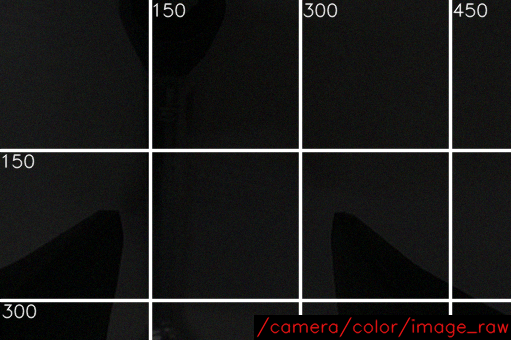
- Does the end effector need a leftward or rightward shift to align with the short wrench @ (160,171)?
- left
